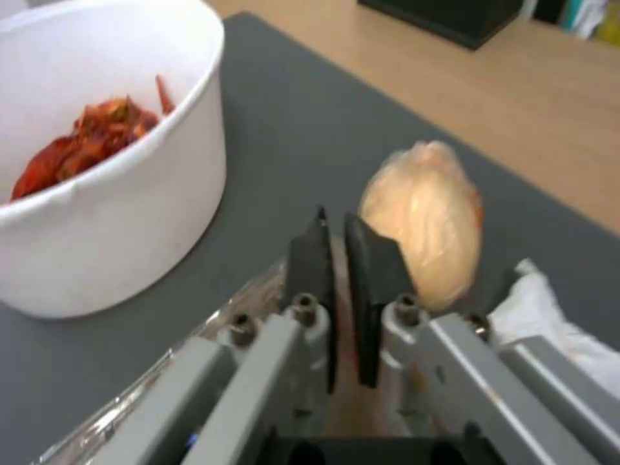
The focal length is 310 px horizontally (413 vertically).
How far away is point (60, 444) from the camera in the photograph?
0.180 m

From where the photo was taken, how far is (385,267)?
106mm

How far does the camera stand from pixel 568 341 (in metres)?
0.168

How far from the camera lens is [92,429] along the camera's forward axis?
0.596 ft
